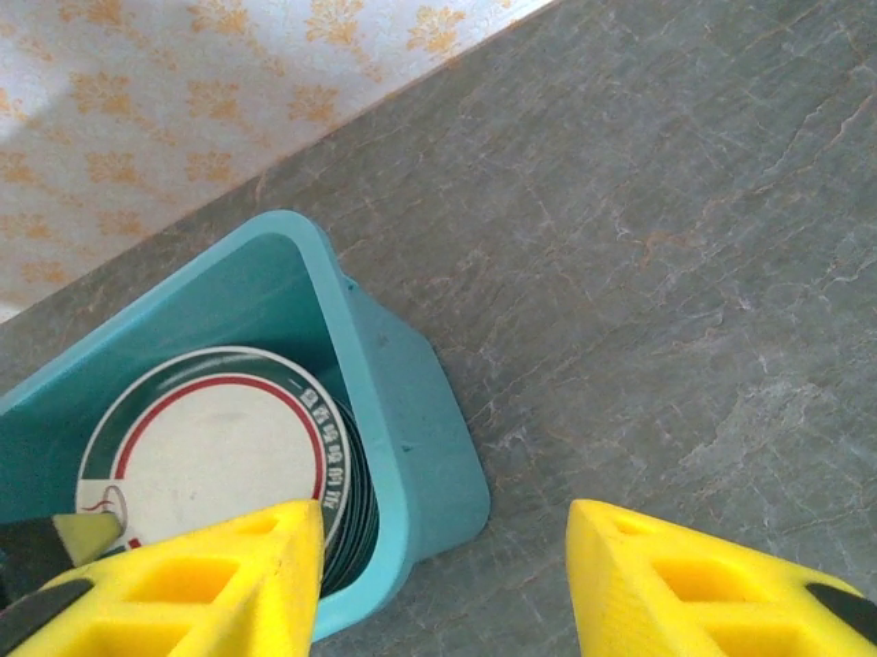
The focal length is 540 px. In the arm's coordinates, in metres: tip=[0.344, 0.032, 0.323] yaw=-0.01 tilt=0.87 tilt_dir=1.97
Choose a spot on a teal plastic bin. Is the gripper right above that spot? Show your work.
Teal plastic bin: pixel (269, 288)
Spot straight below the gripper: (644, 508)
Offset right in the picture ≈ -0.208 m
Offset up in the picture ≈ 0.142 m
Picture right, in the arm's axes = (cos(yaw), sin(yaw)) = (cos(-0.01), sin(-0.01)) = (1.000, -0.010)
Picture up, in the arm's axes = (-sin(yaw), cos(yaw)) = (0.010, 1.000)
Move = offset right × picture right + offset up × picture up = -0.208 × (1.000, -0.010) + 0.142 × (0.010, 1.000) = (-0.207, 0.144) m
Goal = tip + move = (0.344, 0.032) + (-0.207, 0.144) = (0.137, 0.176) m
Length of the move = √((-0.207)² + 0.144²) = 0.252 m
Lined up (within 0.02 m)? 0.252 ≥ 0.02, so no
